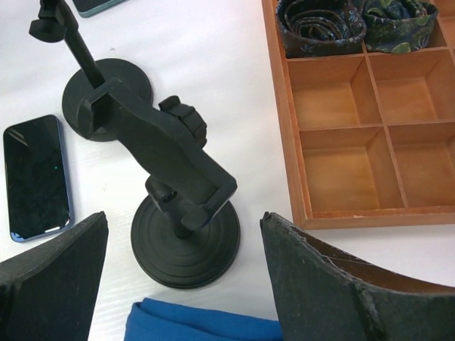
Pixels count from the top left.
(1) With 1.4 inches more along my pointing direction, would I still be short of the phone stand at <175, 162>? (Y/N)
Solution: N
(2) Within 0.3 inches, is the end effector aimed at the phone stand at <175, 162>? (Y/N)
Solution: N
